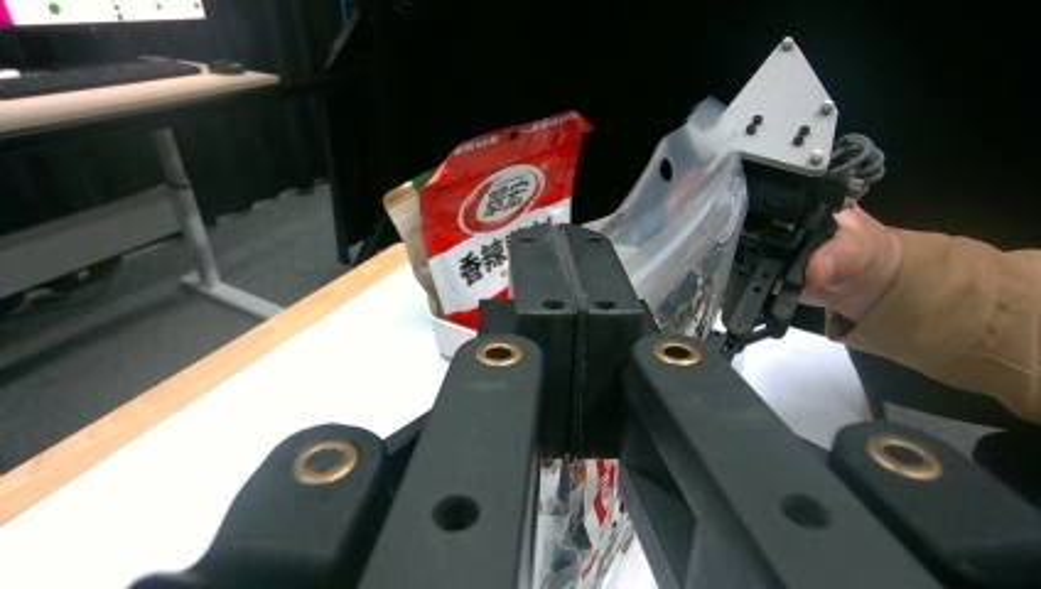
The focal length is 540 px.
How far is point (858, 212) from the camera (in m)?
0.304
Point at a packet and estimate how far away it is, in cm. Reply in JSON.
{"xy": [497, 190], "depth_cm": 43.9}
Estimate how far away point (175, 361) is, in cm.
153.6
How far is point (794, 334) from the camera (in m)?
0.556
